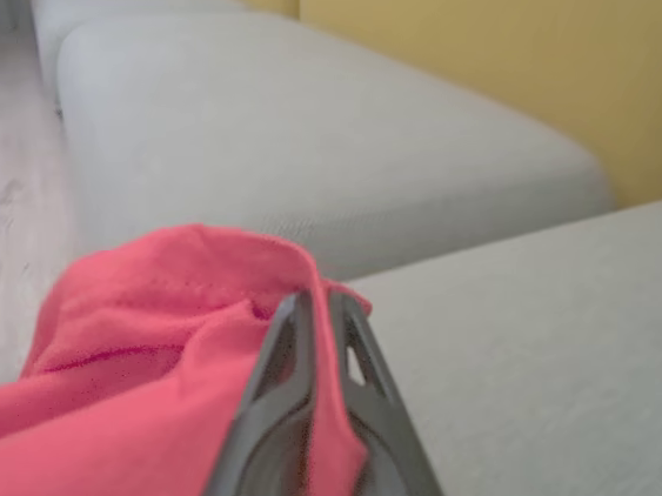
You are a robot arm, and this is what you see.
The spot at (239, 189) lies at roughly 53 cm from the camera.
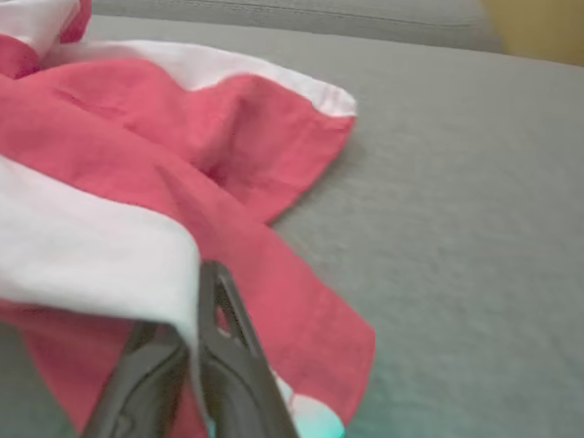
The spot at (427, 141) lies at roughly 24 cm from the camera.
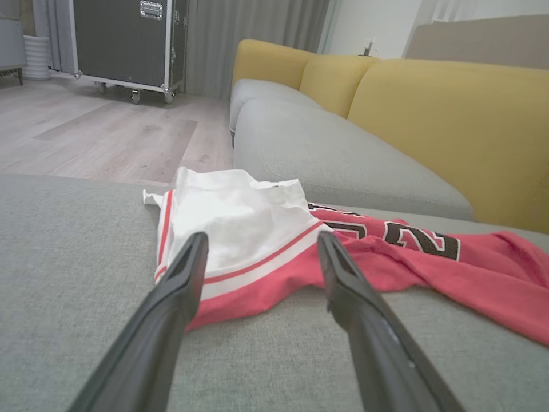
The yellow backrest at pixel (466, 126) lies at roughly 83 cm from the camera.
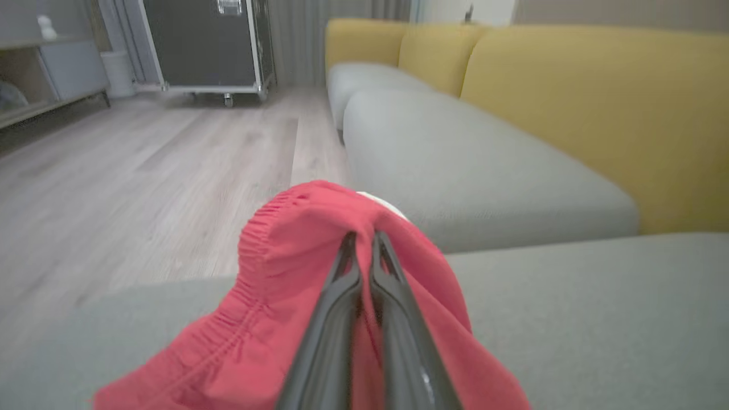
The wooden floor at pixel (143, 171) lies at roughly 125 cm from the camera.
